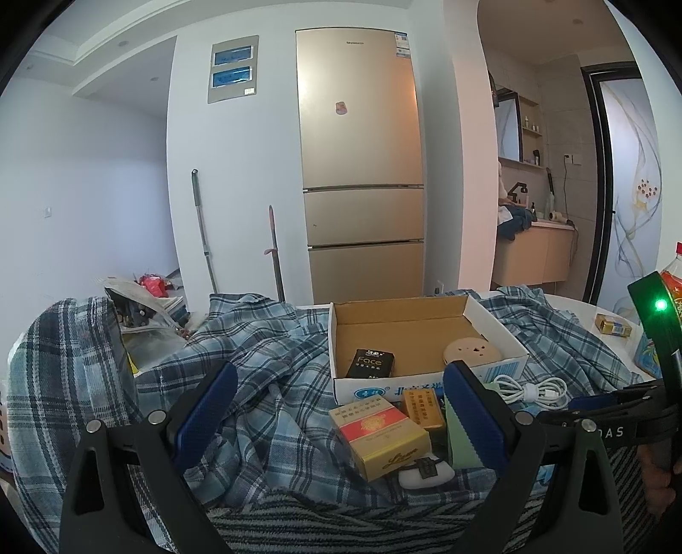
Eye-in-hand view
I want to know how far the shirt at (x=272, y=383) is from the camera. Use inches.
10.8in
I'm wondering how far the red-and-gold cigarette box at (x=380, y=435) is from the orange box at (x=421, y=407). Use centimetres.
6.7cm
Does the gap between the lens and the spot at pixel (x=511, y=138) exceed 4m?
no
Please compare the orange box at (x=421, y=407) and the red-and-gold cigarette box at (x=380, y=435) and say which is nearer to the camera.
the red-and-gold cigarette box
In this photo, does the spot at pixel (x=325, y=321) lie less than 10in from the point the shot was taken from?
no
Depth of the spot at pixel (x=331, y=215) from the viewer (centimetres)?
106.9cm
